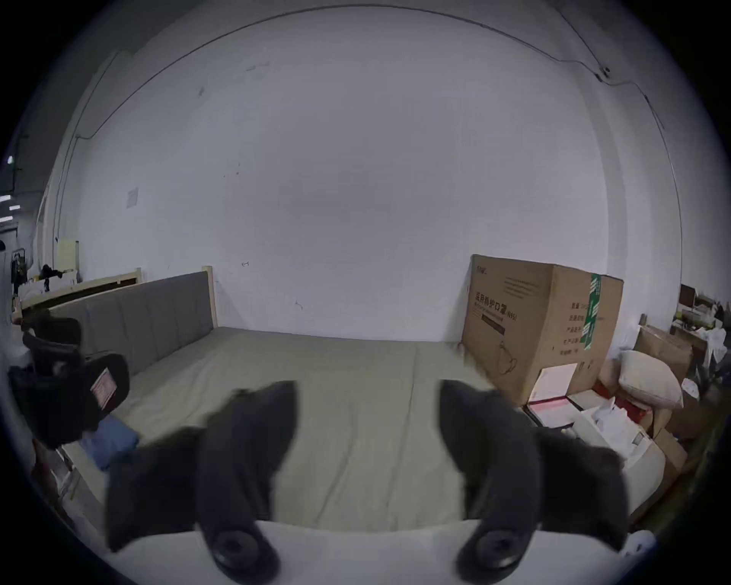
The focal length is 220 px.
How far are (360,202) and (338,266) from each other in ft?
1.143

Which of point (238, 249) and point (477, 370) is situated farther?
point (238, 249)

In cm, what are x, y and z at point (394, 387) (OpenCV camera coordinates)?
(10.3, 33.6, 72.3)

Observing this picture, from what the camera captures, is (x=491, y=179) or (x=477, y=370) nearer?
(x=477, y=370)

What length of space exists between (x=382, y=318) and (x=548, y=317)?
2.592 feet

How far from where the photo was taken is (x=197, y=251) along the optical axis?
1.091 metres

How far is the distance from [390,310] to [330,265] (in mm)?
388

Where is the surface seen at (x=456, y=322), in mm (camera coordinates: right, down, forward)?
(508, 164, 1135)

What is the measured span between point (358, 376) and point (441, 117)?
1.378 meters

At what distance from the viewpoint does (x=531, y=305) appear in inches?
22.68

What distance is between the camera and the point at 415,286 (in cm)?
110.3

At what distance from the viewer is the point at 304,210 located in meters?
1.039

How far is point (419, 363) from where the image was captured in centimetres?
90.2

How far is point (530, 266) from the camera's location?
0.588 meters

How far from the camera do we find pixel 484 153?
0.929 meters

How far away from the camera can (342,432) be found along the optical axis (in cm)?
49.9

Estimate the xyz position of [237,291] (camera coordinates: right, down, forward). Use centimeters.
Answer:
(-75.6, -1.1, 113.6)

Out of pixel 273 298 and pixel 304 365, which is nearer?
pixel 304 365

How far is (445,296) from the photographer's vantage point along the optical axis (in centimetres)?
111.0

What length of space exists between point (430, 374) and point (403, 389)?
0.155 m

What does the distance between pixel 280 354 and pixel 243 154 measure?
1.148m
